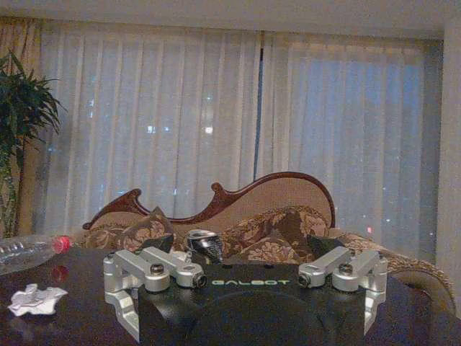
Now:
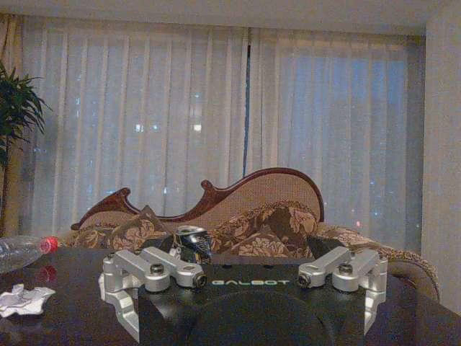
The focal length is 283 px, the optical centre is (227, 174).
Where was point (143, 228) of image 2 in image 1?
[153, 229]
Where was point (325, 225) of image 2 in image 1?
[336, 231]
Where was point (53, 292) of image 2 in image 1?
[65, 292]
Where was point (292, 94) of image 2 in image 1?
[304, 98]
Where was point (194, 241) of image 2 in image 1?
[205, 245]
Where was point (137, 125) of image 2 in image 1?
[149, 127]
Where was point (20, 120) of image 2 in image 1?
[36, 120]
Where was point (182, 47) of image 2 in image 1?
[195, 51]
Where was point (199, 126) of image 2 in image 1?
[210, 129]
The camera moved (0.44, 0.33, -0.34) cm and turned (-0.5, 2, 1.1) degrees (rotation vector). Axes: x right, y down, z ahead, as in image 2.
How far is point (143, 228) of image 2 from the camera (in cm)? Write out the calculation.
Match in image 1: (153, 229)
Lens distortion: small
Corrected for the turn = (153, 229) rotated by (0.5, -2, -1.1) degrees = (144, 228)
Disparity in x = 144 - 143 = 1 px, too small to triangulate
Estimated depth ≈ 161.7 cm
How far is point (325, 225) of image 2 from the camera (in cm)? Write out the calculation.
Match in image 1: (336, 231)
Lens distortion: small
Corrected for the turn = (336, 231) rotated by (0.5, -2, -1.1) degrees = (326, 226)
Disparity in x = 326 - 325 = 1 px, too small to triangulate
Estimated depth ≈ 173.2 cm
